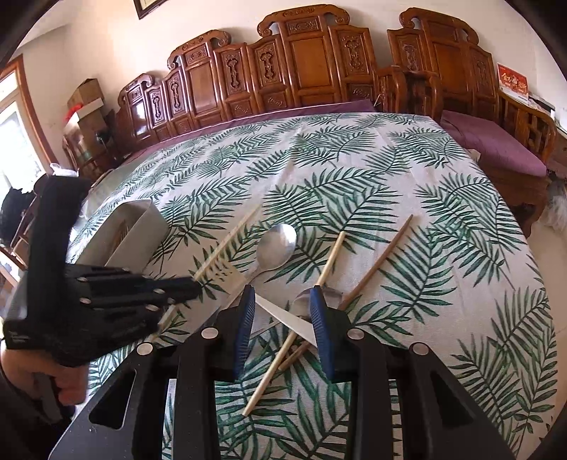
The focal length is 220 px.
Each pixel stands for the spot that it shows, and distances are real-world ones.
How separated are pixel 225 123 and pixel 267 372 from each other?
1.319 meters

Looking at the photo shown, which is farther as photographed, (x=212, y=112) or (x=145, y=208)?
(x=212, y=112)

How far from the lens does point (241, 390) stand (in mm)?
138

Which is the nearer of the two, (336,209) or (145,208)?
(336,209)

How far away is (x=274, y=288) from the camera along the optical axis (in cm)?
19.8

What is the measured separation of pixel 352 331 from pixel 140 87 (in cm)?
201.7

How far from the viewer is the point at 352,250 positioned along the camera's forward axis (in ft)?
0.682

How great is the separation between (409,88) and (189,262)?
2.756 feet

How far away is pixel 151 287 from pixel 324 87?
1217 mm

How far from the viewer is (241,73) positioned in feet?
3.308

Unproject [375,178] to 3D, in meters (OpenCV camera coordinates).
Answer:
(0.130, -0.085, 0.279)

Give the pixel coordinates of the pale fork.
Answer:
(284, 317)

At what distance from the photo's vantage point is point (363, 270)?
0.190 m

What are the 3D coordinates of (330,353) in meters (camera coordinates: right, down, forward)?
(0.018, 0.043, 0.072)

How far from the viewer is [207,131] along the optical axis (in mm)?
1121

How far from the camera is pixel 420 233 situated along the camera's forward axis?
0.201 meters

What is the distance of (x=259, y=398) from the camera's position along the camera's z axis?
13.0 cm

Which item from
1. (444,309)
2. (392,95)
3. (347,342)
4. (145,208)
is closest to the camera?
(347,342)

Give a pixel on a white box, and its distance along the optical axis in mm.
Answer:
[142,226], 251 mm
